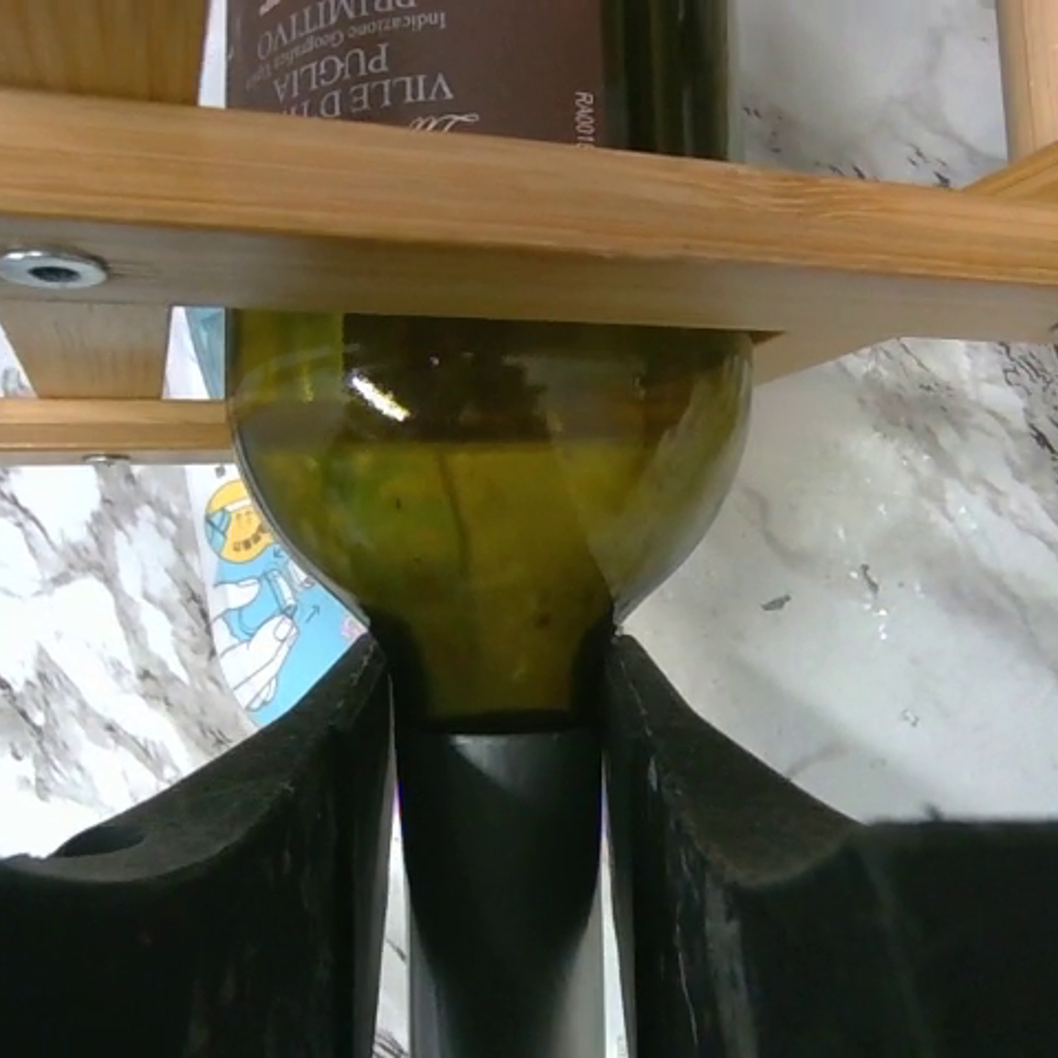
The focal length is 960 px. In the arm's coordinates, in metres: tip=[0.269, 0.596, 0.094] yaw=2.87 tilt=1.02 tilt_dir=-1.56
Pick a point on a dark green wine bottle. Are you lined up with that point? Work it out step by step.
Dark green wine bottle: at (490, 497)
Spot straight below the gripper: (507, 656)
Gap right in the picture ≈ 0.016 m
Gap up in the picture ≈ 0.020 m
Picture right, in the arm's axes = (cos(yaw), sin(yaw)) = (cos(2.87), sin(2.87)) = (-0.963, 0.268)
Picture up, in the arm's axes = (-sin(yaw), cos(yaw)) = (-0.268, -0.963)
Move = gap right × picture right + gap up × picture up = 0.016 × (-0.963, 0.268) + 0.020 × (-0.268, -0.963) = (-0.021, -0.015) m
Goal = tip + move = (0.269, 0.596) + (-0.021, -0.015) = (0.248, 0.581) m
Length of the move = √((-0.021)² + (-0.015)²) = 0.026 m
Lined up (within 0.02 m)? 0.026 ≥ 0.02, so no
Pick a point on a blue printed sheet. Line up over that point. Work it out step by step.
Blue printed sheet: at (263, 596)
Spot straight below the gripper: (507, 656)
Gap right in the picture ≈ -0.107 m
Gap up in the picture ≈ 0.013 m
Picture right, in the arm's axes = (cos(yaw), sin(yaw)) = (cos(2.87), sin(2.87)) = (-0.963, 0.268)
Picture up, in the arm's axes = (-sin(yaw), cos(yaw)) = (-0.268, -0.963)
Move = gap right × picture right + gap up × picture up = -0.107 × (-0.963, 0.268) + 0.013 × (-0.268, -0.963) = (0.100, -0.041) m
Goal = tip + move = (0.269, 0.596) + (0.100, -0.041) = (0.369, 0.555) m
Length of the move = √(0.100² + (-0.041)²) = 0.108 m
Lined up to begin with (within 0.02 m)? 0.108 ≥ 0.02, so no
